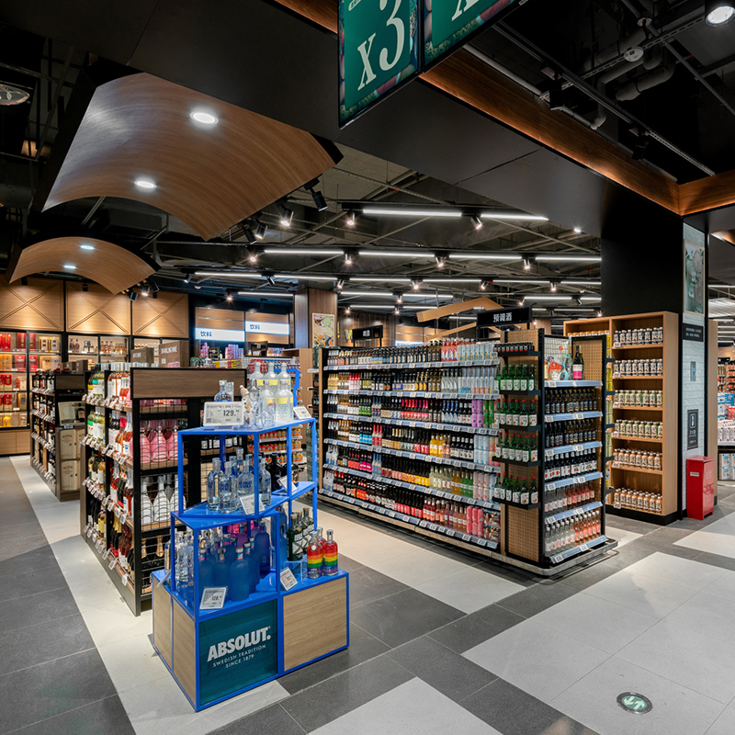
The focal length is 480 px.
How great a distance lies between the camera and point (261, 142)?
420 cm

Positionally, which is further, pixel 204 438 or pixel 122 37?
pixel 204 438

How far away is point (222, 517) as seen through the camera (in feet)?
9.21

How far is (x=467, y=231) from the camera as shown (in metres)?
9.82

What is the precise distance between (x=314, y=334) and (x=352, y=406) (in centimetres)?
661

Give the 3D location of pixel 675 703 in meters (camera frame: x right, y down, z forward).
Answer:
(1.71, 1.87, 2.67)

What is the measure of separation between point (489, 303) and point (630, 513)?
667 cm

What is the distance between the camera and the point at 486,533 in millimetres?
4902

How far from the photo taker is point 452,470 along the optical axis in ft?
17.5

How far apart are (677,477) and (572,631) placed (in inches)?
153

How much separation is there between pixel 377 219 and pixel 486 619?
816 cm

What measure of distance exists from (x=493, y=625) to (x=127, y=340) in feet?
43.3

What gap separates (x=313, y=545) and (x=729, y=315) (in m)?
19.6

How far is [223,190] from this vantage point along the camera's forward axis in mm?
5125

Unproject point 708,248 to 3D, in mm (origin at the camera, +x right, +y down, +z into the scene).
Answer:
(5243, -1828, 7363)

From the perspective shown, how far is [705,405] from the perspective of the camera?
269 inches

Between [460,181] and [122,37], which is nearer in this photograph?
[122,37]

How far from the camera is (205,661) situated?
2.68 metres

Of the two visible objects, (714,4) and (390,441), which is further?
(390,441)

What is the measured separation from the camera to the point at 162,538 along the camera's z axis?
3.86 metres

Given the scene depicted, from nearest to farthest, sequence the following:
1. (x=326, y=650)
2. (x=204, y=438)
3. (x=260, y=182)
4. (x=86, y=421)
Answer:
1. (x=326, y=650)
2. (x=204, y=438)
3. (x=260, y=182)
4. (x=86, y=421)

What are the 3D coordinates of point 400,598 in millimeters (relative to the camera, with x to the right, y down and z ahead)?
(269, 1906, 3953)

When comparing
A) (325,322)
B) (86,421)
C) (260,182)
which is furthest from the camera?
(325,322)
